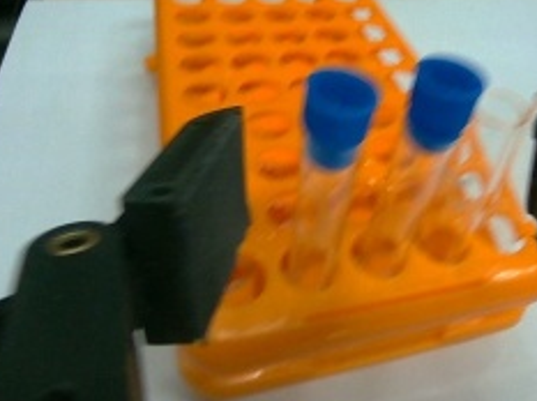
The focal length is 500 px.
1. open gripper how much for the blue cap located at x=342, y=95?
~1.4 centimeters
